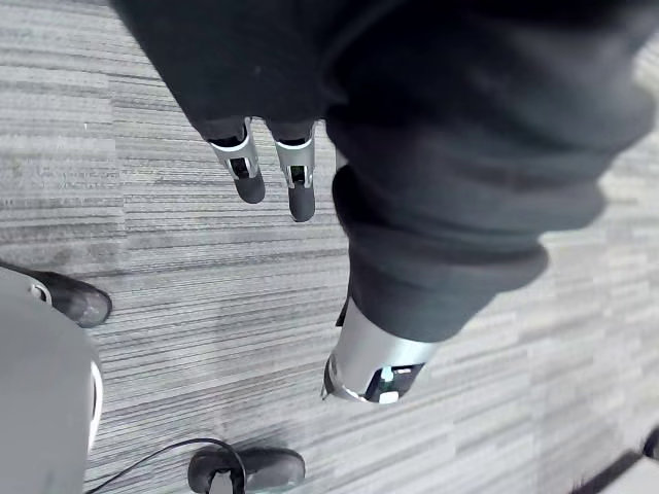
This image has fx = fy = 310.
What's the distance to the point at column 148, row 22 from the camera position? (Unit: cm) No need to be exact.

6

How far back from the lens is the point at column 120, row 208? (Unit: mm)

450

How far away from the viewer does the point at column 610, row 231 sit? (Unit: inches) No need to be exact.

41

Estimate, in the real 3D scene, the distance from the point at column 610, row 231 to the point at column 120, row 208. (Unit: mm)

1346

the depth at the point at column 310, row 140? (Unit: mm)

146

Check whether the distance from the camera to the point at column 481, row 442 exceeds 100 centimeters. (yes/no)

No

